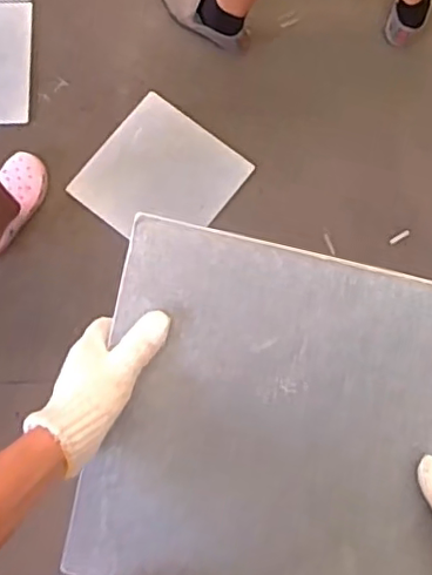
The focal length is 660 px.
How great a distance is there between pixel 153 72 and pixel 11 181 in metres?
0.414

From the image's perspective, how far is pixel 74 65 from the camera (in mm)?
1570

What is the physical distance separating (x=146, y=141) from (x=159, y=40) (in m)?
0.267

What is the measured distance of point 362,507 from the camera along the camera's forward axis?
1.665 feet

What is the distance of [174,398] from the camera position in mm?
531

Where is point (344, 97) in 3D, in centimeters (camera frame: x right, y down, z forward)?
(30.5, -45.0, 152.1)

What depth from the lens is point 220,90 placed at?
4.933 ft

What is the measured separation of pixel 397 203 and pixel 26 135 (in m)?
0.867

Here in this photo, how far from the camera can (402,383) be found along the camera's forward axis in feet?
1.615

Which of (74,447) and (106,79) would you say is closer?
(74,447)

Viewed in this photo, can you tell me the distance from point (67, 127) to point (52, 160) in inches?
3.44

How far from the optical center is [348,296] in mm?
493

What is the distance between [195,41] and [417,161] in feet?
1.927

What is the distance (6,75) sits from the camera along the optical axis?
5.104 ft

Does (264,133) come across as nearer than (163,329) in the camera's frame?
No

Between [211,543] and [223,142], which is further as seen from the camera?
[223,142]

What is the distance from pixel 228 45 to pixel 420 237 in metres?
0.624

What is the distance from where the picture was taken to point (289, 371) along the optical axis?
1.673ft

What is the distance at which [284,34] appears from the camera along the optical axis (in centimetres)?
149.4

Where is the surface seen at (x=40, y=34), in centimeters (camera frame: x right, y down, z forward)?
(-41.7, -60.6, 158.3)

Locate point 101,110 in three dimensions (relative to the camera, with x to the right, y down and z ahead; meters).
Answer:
(-0.266, -0.415, 1.544)
